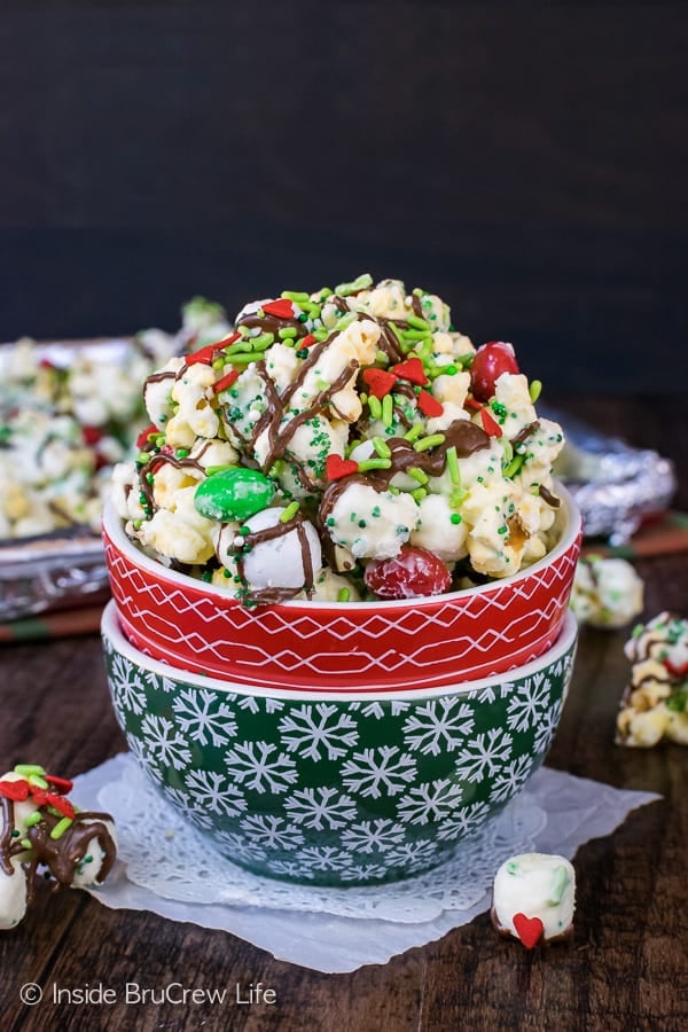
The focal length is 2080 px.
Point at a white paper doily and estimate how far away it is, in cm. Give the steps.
Pixel: (330, 914)
Opposite edges: (96, 891), (651, 799)
Size in the image = sqrt((651 - 96)^2 + (891 - 799)^2) = 563 px
Physical size ≈ 15.6 cm
Distance from the camera = focal length * physical size / size in the image = 2080 * 15.6 / 563 = 57.6 cm
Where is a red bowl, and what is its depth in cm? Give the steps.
Pixel: (344, 626)
Opposite edges: (120, 623), (561, 623)
Size in the image = 561 - 120 = 441 px
Physical size ≈ 11.3 cm
Distance from the camera = focal length * physical size / size in the image = 2080 * 11.3 / 441 = 53.3 cm
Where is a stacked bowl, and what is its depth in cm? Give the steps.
Pixel: (339, 710)
Opposite edges: (116, 710), (560, 710)
Size in the image = 560 - 116 = 444 px
Physical size ≈ 11.6 cm
Distance from the camera = focal length * physical size / size in the image = 2080 * 11.6 / 444 = 54.3 cm
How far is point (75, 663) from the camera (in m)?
0.738
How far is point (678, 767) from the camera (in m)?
0.653
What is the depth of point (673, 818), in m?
0.620
